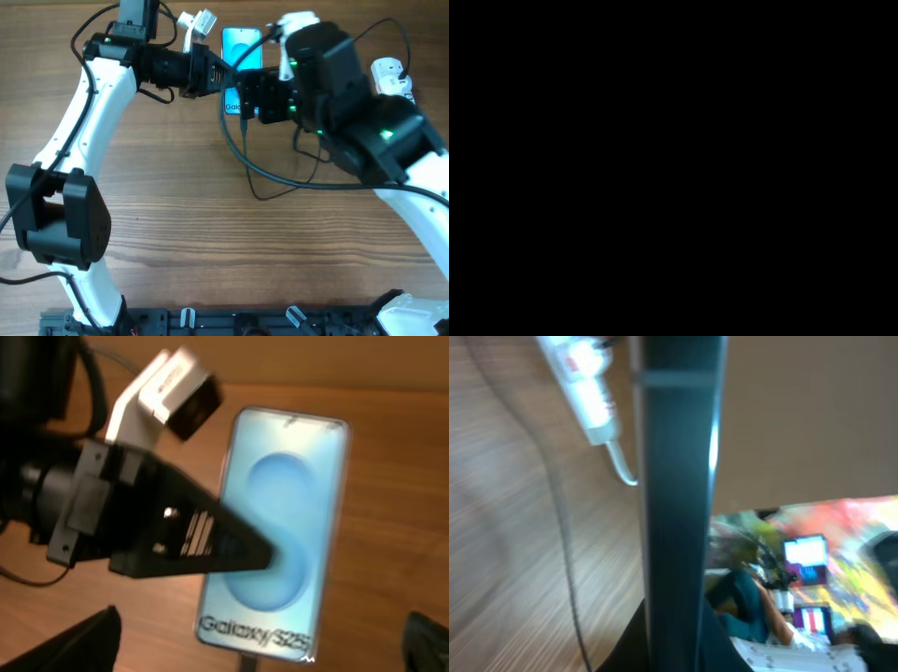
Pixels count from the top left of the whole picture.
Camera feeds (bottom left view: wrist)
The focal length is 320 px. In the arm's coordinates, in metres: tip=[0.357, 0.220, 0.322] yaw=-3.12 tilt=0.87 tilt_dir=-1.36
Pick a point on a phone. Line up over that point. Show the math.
Phone: at (284, 482)
Where the gripper would land: (296, 638)
Error right in the image: about 0.000 m
Error up in the image: about 0.082 m
Image right, in the arm's axes = (cos(yaw), sin(yaw)) = (cos(-3.12), sin(-3.12)) = (-1.000, -0.022)
Image up, in the arm's axes = (-sin(yaw), cos(yaw)) = (0.022, -1.000)
Move = error right * image right + error up * image up = 0.000 * (-1.000, -0.022) + 0.082 * (0.022, -1.000) = (0.002, -0.082) m
Goal = tip + move = (0.357, 0.220) + (0.002, -0.082) = (0.359, 0.138) m
Length of the move = sqrt(0.002^2 + (-0.082)^2) = 0.082 m
Lined up before the move (within 0.02 m)? 0.082 >= 0.02, so no
